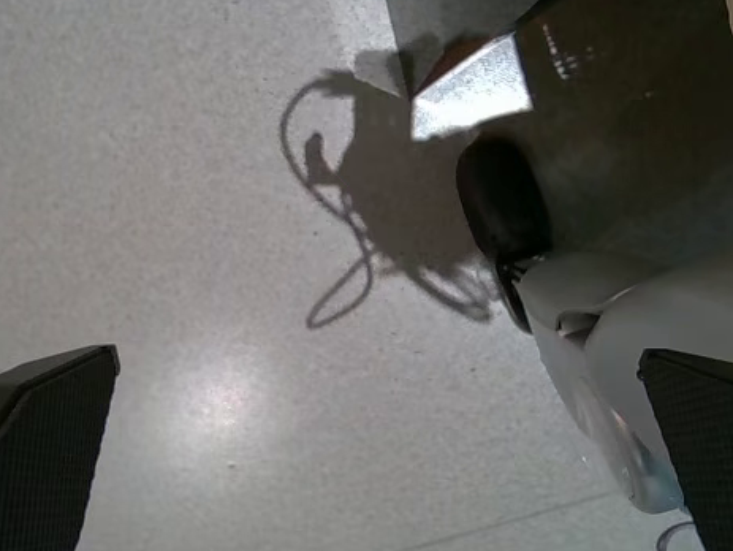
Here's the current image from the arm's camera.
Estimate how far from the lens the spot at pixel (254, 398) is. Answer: Estimated at 25.3 inches.
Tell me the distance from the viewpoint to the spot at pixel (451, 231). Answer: Around 23.2 inches.
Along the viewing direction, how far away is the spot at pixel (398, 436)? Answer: 25.0 inches from the camera.
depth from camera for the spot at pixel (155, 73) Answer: Estimated at 22.8 inches.
